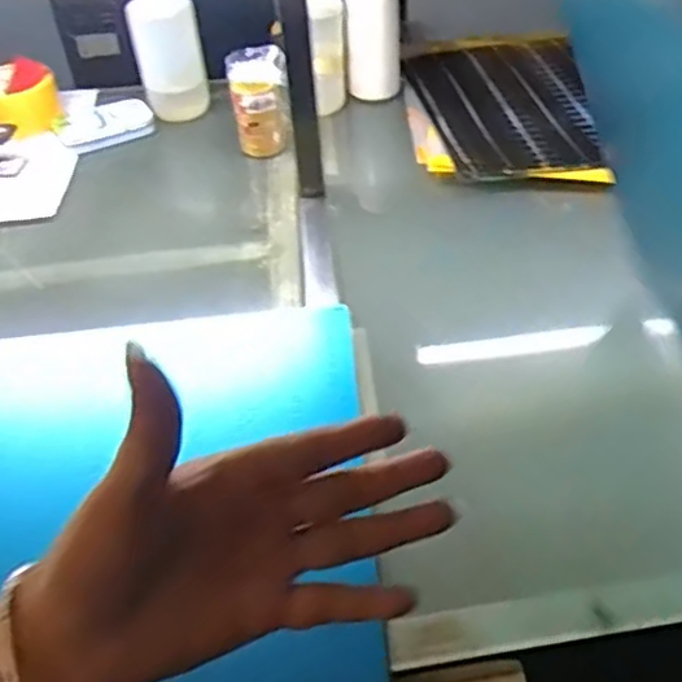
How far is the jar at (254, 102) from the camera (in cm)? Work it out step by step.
Edge pixels: (252, 47), (268, 159)
Actual span ≈ 12.8 cm
Apparent span = √((268 - 252)² + (159 - 47)²) = 113 px
Focal length ≈ 770 px
Distance = focal length × actual span / apparent span = 770 × 12.8 / 113 = 87.2 cm
